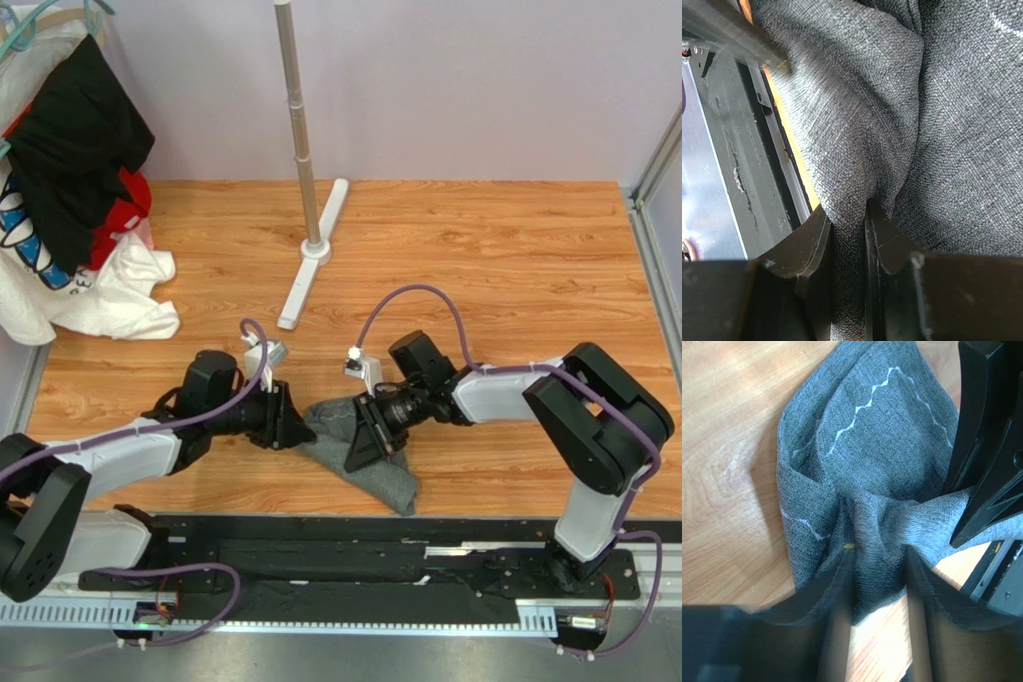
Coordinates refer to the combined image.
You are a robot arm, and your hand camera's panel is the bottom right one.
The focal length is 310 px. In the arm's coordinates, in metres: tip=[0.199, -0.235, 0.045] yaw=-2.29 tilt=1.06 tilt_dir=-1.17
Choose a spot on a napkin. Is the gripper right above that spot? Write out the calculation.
Napkin: at (881, 448)
Spot straight below the gripper: (881, 553)
Offset right in the image ~ 0.025 m
Offset up in the image ~ 0.061 m
Image right, in the arm's axes = (cos(yaw), sin(yaw)) = (cos(-2.29), sin(-2.29)) = (-0.659, -0.752)
Image up, in the arm's axes = (-sin(yaw), cos(yaw)) = (0.752, -0.659)
Move = offset right * image right + offset up * image up = 0.025 * (-0.659, -0.752) + 0.061 * (0.752, -0.659) = (0.029, -0.059) m
Target = tip + move = (0.199, -0.235) + (0.029, -0.059) = (0.228, -0.294) m
Distance to move = sqrt(0.029**2 + (-0.059)**2) = 0.066 m
Lined up (within 0.02 m)? 0.066 >= 0.02, so no
